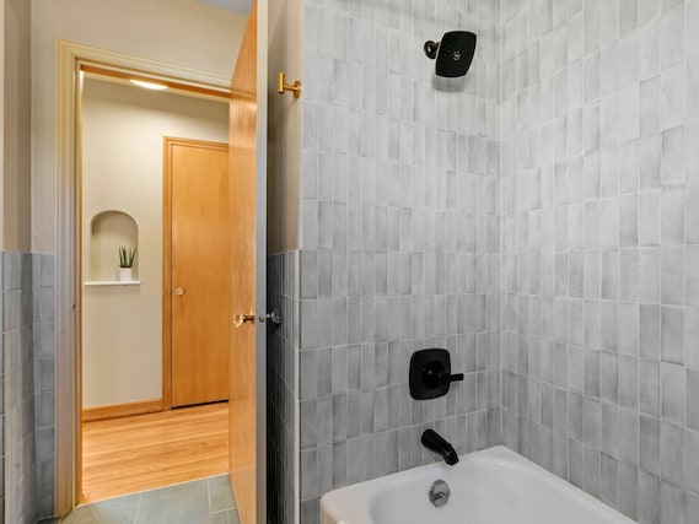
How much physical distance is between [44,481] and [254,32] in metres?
2.25

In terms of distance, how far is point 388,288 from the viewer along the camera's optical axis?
1272 mm

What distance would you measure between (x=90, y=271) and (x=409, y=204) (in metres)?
2.93

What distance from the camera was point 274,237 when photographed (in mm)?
1576

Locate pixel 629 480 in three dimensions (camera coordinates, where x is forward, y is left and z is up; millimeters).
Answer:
(1032, -779, -608)

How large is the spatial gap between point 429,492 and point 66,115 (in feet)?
7.56

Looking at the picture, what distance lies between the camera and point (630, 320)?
3.39 feet

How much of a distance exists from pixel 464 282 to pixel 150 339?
2782mm

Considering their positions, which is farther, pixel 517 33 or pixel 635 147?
pixel 517 33

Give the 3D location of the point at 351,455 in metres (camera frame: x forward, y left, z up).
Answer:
(1.22, -0.01, -0.64)

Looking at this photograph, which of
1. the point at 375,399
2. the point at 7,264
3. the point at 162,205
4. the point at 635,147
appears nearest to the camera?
the point at 635,147

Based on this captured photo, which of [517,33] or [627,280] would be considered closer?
[627,280]

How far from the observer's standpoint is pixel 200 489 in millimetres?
2022

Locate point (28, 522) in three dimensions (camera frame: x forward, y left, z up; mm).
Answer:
(1665, 1460, -1185)

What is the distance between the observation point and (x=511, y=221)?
4.69 ft

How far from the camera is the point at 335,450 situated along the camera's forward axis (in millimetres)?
1193

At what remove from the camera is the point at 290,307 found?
1.24m

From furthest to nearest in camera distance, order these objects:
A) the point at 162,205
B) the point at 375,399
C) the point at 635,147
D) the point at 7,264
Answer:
the point at 162,205 > the point at 7,264 > the point at 375,399 > the point at 635,147

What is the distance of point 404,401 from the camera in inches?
51.1

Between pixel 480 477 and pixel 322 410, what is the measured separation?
25.8 inches

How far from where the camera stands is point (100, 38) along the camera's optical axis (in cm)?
189

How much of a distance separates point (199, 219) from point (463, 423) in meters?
2.73

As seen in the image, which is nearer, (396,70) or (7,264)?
(396,70)
